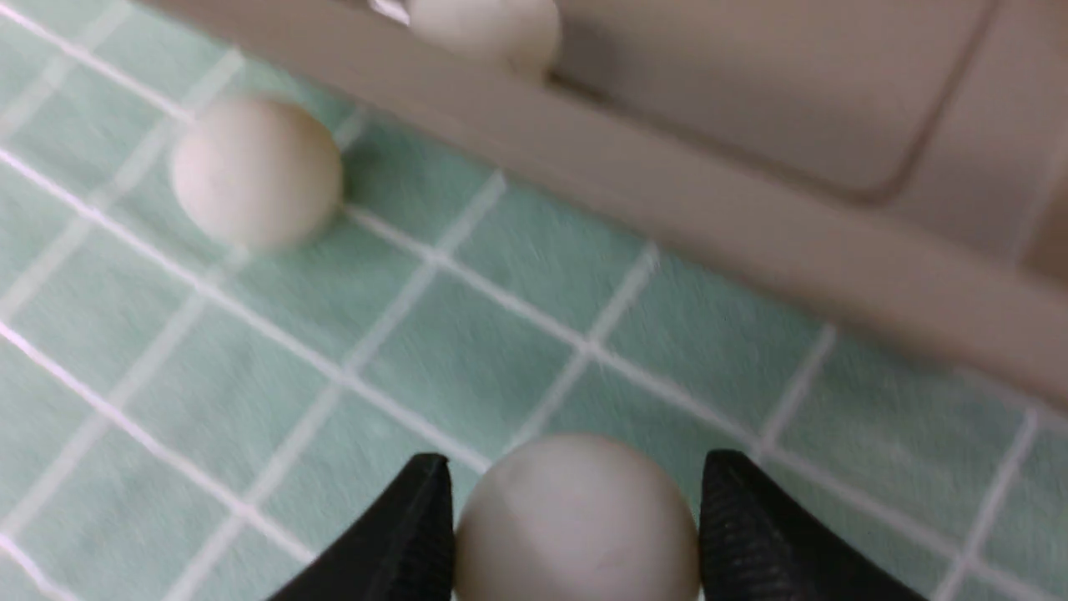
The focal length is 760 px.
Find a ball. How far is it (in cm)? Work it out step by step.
Location: (576, 531)
Edge pixels: (460, 517), (692, 517)
Span in pixels = 692 - 460 = 232 px
True span ≈ 3.5 cm
Depth = focal length · true span / span in pixels = 760 · 3.5 / 232 = 11.5 cm
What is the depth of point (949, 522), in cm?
17.6
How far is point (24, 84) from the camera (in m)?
0.259
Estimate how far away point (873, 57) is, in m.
0.225
